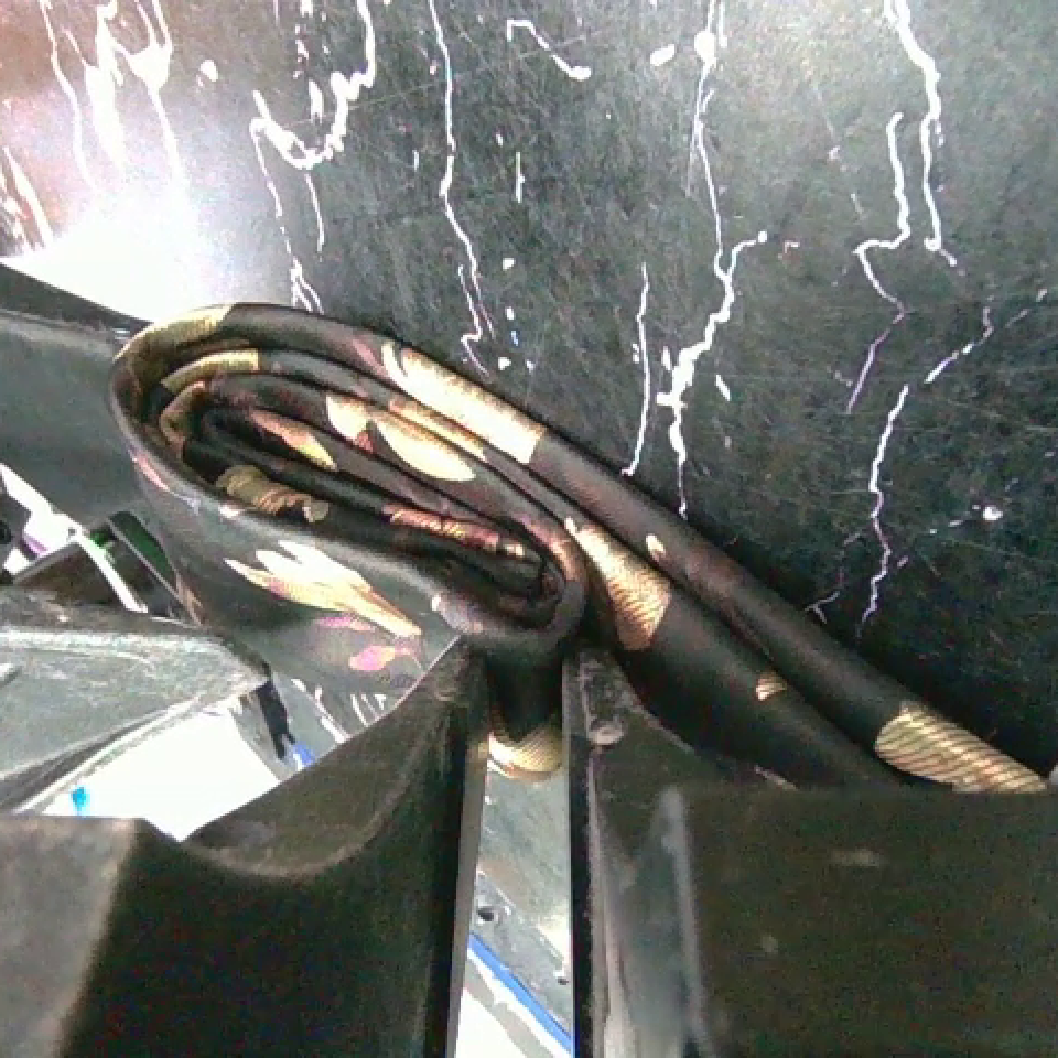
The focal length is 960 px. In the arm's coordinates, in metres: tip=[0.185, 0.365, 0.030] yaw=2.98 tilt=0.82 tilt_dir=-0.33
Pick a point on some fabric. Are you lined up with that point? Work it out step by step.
Fabric: at (386, 523)
Going straight down, the gripper lands at: (591, 601)
Gap right in the picture: about -0.024 m
Gap up in the picture: about 0.015 m
Picture right, in the arm's axes = (cos(yaw), sin(yaw)) = (cos(2.98), sin(2.98)) = (-0.987, 0.161)
Picture up, in the arm's axes = (-sin(yaw), cos(yaw)) = (-0.161, -0.987)
Move = gap right * picture right + gap up * picture up = -0.024 * (-0.987, 0.161) + 0.015 * (-0.161, -0.987) = (0.021, -0.019) m
Target = tip + move = (0.185, 0.365) + (0.021, -0.019) = (0.206, 0.346) m
Distance to move = sqrt(0.021^2 + (-0.019)^2) = 0.028 m
Lined up (within 0.02 m)? 0.028 >= 0.02, so no
